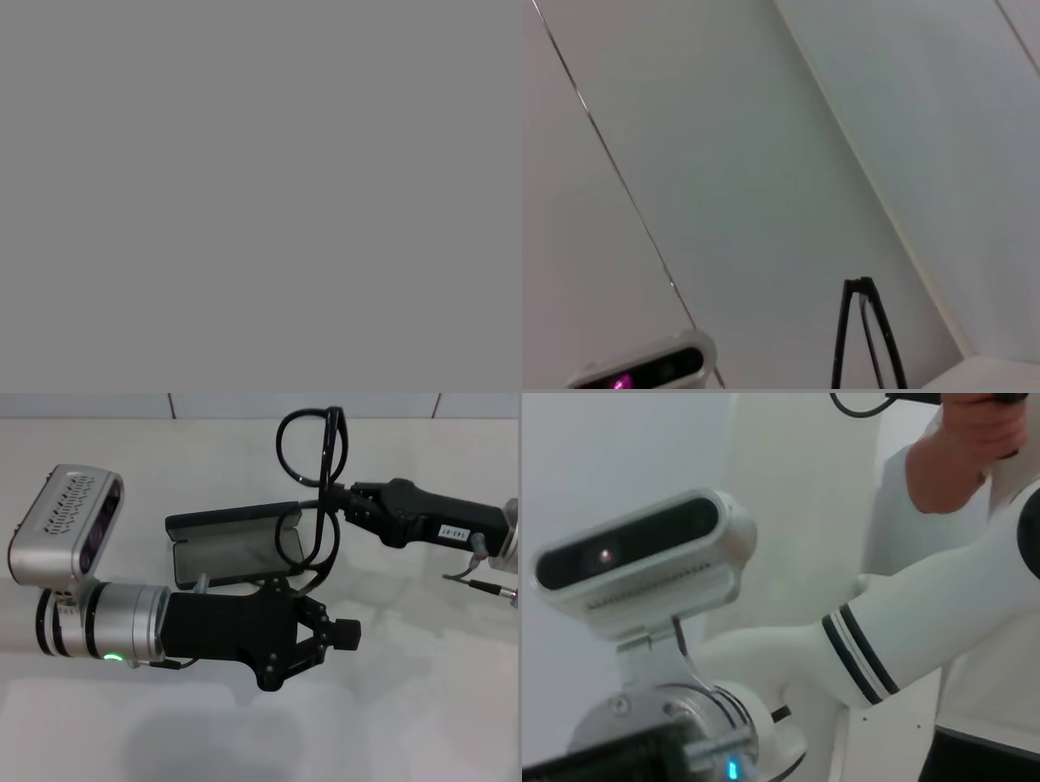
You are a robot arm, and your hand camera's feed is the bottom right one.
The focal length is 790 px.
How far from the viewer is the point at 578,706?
2.357 feet

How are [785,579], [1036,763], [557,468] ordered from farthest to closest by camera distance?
[785,579]
[1036,763]
[557,468]

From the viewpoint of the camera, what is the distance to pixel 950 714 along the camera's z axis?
103.3 centimetres

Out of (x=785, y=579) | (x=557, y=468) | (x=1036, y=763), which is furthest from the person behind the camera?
(x=785, y=579)

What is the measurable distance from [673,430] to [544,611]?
201mm

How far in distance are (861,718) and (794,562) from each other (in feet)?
1.26

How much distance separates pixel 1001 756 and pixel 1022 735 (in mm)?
46

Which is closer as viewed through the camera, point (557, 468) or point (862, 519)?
point (557, 468)

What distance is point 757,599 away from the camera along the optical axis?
1.68 metres

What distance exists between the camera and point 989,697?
969mm

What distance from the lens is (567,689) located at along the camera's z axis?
2.354ft

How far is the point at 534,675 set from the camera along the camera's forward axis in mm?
715

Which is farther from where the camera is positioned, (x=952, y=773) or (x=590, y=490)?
(x=952, y=773)

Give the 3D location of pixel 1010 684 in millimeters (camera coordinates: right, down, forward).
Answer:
(264, 112, 934)

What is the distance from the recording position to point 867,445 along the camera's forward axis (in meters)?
2.02

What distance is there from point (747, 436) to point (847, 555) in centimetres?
41.6

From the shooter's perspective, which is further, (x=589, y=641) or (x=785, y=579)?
(x=785, y=579)

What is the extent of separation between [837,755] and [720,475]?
1247 millimetres

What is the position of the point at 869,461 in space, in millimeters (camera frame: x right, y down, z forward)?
(222, -318, 2027)

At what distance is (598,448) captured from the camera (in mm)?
717

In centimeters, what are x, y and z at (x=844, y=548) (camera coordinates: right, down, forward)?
(15.2, -9.4, 191.9)

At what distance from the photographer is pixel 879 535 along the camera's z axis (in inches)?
98.55

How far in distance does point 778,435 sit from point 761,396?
0.10 meters
